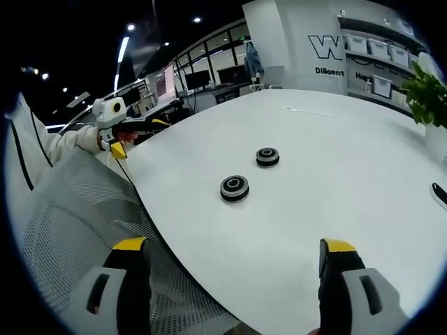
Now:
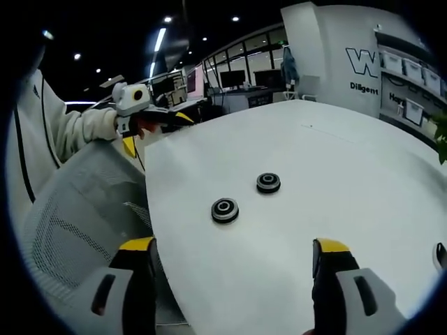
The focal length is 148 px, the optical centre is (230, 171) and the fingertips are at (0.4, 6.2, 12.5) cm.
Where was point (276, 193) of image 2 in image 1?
[277, 165]
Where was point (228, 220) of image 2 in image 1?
[240, 196]
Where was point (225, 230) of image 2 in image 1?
[238, 208]
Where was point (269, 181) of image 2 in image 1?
[268, 155]
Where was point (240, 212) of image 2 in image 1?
[250, 188]
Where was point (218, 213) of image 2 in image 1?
[228, 190]
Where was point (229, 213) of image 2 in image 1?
[240, 189]
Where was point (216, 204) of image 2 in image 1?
[225, 182]
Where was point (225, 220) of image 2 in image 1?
[237, 197]
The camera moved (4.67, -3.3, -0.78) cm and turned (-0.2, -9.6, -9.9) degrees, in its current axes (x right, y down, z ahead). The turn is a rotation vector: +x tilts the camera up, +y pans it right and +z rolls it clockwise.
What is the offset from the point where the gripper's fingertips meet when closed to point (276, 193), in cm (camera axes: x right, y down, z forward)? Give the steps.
Same point in image 1: (277, 165)
Lens distortion: small
Corrected for the turn = (277, 165) rotated by (0.2, 9.6, 9.9) degrees = (306, 175)
Disparity in x = 306 - 276 = 30 px
Pixels from centre = 306 - 230 = 76 px
Depth = (focal length · move right - pixels from centre · move ahead) / disparity = (148 · 4.67 - 76 · (-0.78)) / 30 = (691.16 - (-59.28)) / 30 = 750.44 / 30 = 25.0 cm
Right of the camera ≈ 8.3 cm
Down from the camera ≈ 3.9 cm
From the fingertips = (right, down, depth) - fingertips = (8.3, 3.9, 25.0) - (0.4, 6.2, 12.5) = (7.9, -2.3, 12.5) cm
Between the fingers? no
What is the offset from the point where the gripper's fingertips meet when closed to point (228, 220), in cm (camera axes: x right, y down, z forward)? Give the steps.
Same point in image 1: (240, 196)
Lens distortion: small
Corrected for the turn = (240, 196) rotated by (0.2, 9.6, 9.9) degrees = (261, 200)
Disparity in x = 261 - 228 = 33 px
Pixels from centre = 261 - 230 = 31 px
Depth = (focal length · move right - pixels from centre · move ahead) / disparity = (148 · 4.67 - 31 · (-0.78)) / 33 = (691.16 - (-24.18)) / 33 = 715.34 / 33 = 21.7 cm
Right of the camera ≈ -0.3 cm
Down from the camera ≈ 7.5 cm
From the fingertips = (right, down, depth) - fingertips = (-0.3, 7.5, 21.7) - (0.4, 6.2, 12.5) = (-0.7, 1.3, 9.2) cm
Between the fingers? no
